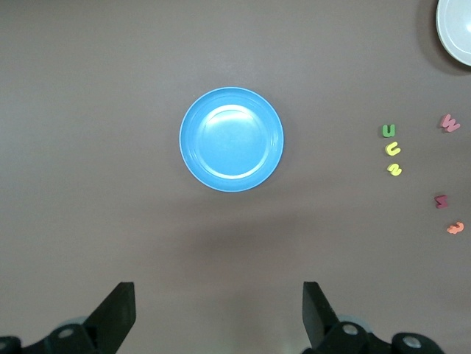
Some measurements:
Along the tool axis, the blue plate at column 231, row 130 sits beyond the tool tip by 16 in.
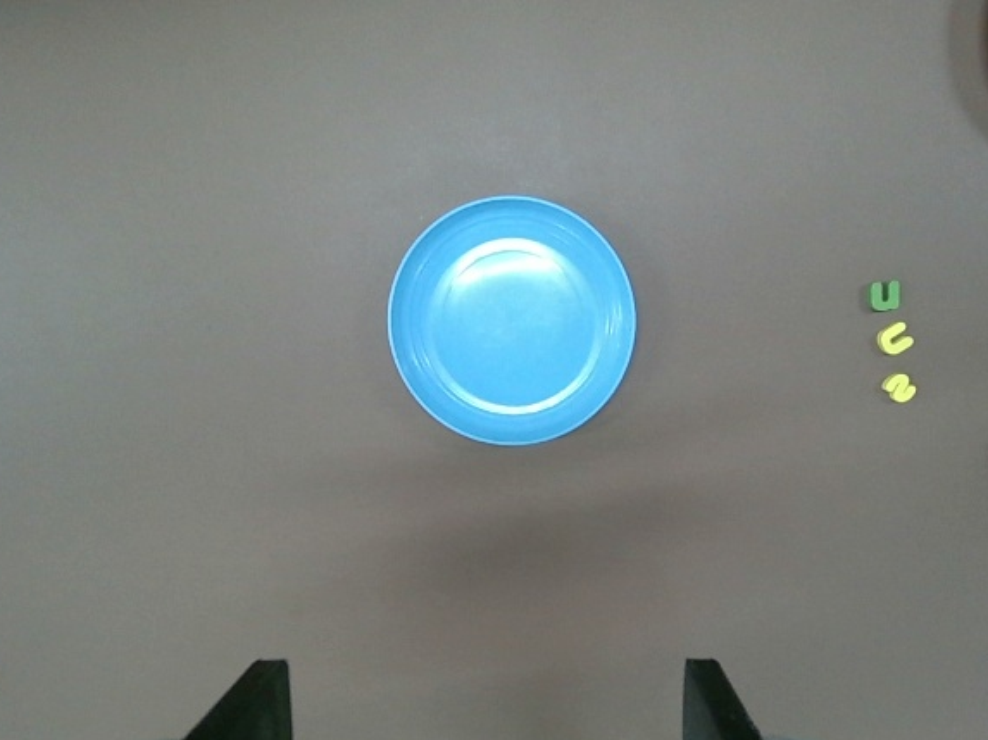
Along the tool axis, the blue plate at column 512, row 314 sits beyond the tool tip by 16 in.
